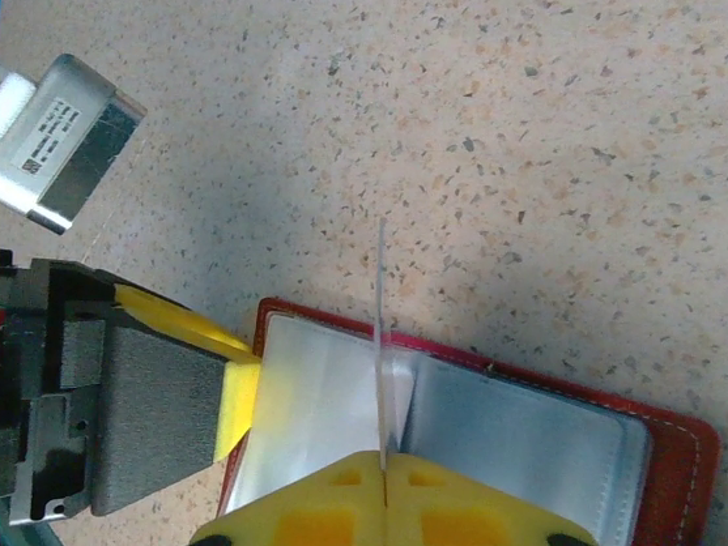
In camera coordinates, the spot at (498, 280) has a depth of 15 cm.
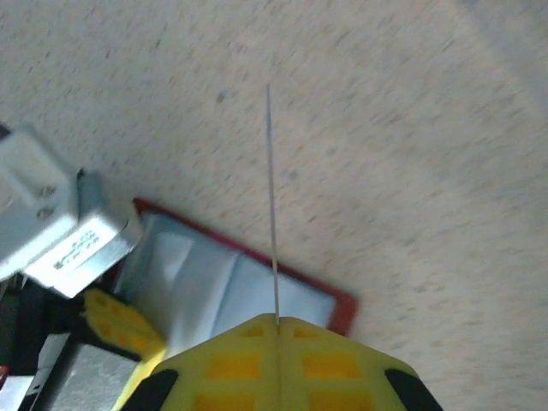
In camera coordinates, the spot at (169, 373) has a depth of 6 cm.
